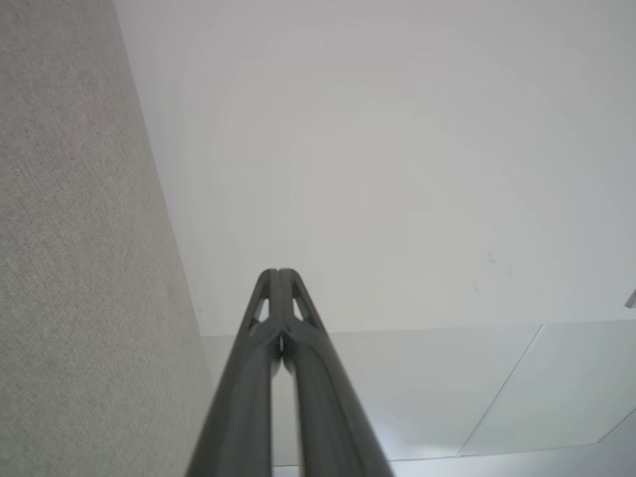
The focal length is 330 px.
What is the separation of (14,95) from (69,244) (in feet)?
0.30

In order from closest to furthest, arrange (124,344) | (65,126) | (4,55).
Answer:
(4,55), (65,126), (124,344)

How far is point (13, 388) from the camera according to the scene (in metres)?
0.15

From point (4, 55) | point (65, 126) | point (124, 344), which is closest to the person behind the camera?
point (4, 55)

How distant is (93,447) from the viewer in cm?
21.3

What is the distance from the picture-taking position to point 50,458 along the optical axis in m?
0.17

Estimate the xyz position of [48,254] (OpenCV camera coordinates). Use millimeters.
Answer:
(-162, 10, 174)

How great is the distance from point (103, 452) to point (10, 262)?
0.548ft

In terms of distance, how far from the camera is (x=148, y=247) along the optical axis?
1.022ft

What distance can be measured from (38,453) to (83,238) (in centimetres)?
13.3

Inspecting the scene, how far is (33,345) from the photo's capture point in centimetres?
16.4

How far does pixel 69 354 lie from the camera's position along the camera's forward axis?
0.19 meters

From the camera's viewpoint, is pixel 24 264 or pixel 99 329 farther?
pixel 99 329

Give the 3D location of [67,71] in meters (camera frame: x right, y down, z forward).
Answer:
(-0.168, -0.113, 0.191)

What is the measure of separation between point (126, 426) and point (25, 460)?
0.349ft

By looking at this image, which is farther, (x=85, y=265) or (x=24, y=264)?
(x=85, y=265)

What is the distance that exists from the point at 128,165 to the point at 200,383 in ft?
1.29

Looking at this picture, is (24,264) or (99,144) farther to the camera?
(99,144)

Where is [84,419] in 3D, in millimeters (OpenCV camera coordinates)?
(-162, 127, 205)

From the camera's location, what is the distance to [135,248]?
28.4 cm

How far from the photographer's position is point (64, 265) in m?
0.19

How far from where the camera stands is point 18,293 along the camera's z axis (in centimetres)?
15.4

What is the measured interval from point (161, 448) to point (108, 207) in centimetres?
27.2
